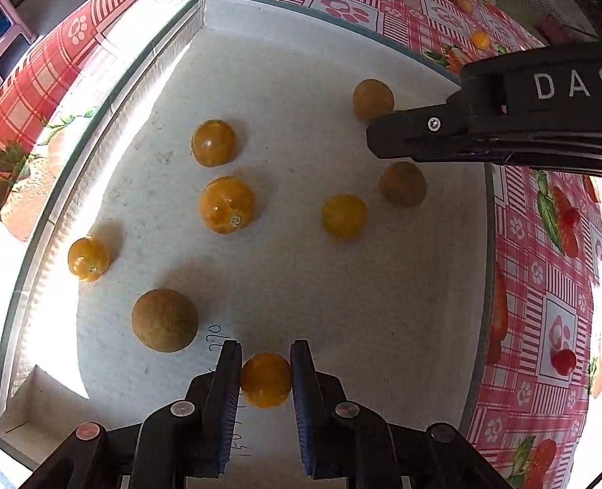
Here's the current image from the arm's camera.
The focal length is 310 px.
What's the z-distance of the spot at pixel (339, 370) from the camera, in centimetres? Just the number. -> 14.0
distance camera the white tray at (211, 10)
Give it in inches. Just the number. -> 6.8
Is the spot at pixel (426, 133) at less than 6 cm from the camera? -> no
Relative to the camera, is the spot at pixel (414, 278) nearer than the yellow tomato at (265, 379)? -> no
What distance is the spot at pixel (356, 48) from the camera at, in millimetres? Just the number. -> 190
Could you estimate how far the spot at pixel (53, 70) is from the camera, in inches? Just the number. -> 4.5
